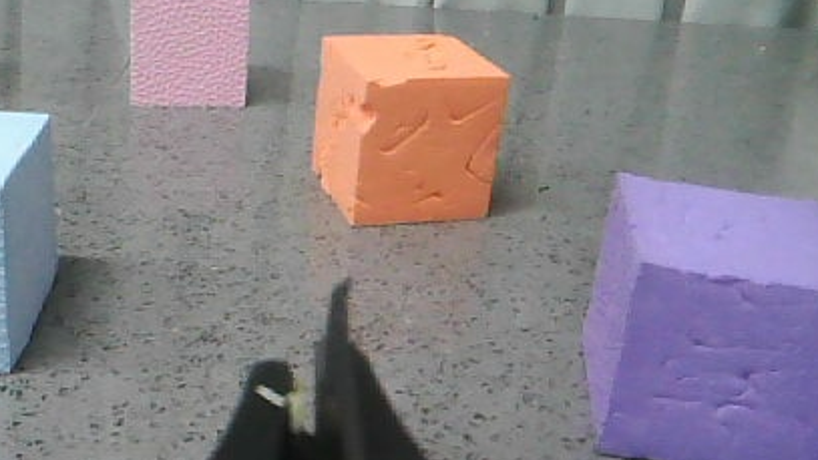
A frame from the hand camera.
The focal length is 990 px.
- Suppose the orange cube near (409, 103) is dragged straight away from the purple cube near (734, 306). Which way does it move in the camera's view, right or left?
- Left
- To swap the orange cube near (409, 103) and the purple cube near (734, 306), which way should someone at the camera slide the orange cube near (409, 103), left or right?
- Right
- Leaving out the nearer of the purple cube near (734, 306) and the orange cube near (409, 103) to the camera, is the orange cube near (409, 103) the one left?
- Yes
